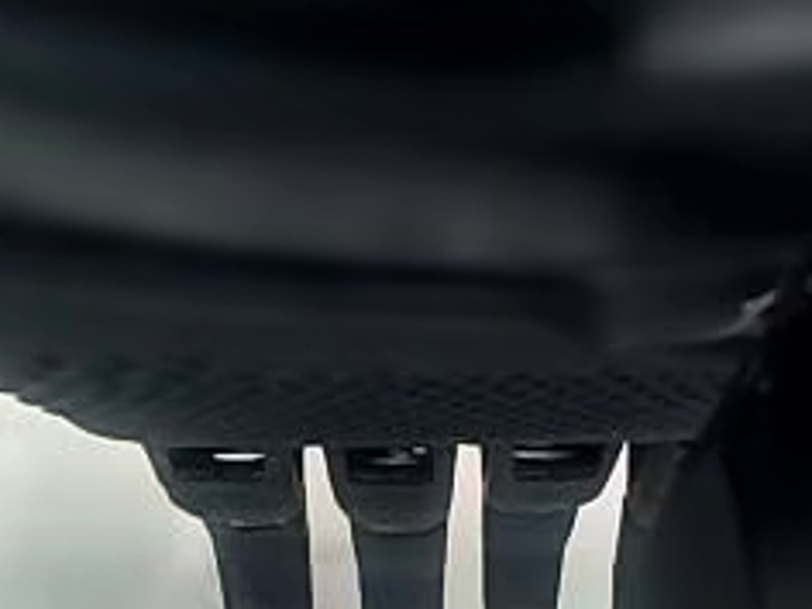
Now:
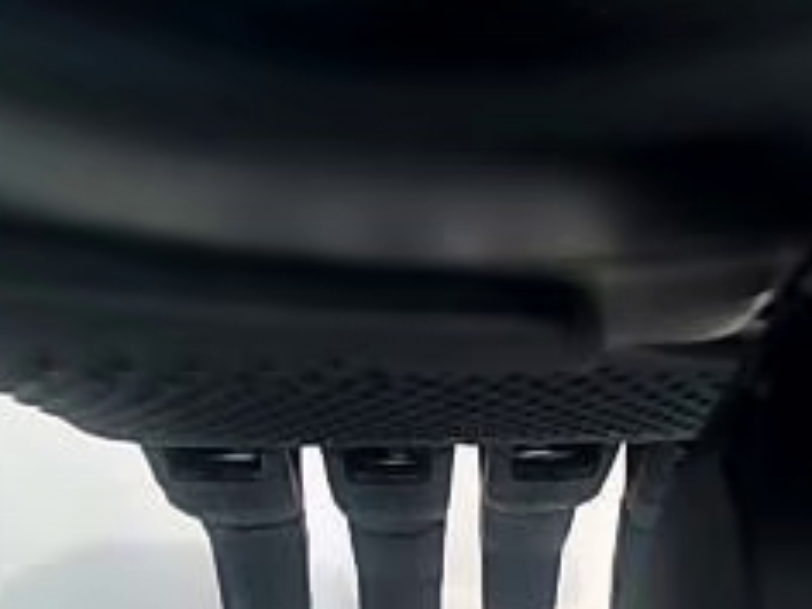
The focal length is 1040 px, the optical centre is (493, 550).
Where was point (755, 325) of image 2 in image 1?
on the gripper
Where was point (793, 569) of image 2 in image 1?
on the gripper
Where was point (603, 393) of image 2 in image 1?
on the gripper
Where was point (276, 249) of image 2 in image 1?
on the gripper
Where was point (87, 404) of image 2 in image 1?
on the gripper
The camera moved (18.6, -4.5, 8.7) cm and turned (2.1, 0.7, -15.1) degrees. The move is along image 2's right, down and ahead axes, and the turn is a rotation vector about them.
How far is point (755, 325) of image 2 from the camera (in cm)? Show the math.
Same point in image 1: it moves with the camera, so can't triangulate
Depth by eye: about 7.4 cm
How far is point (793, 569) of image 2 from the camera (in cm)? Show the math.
Same point in image 1: it moves with the camera, so can't triangulate
Depth by eye: about 6.3 cm
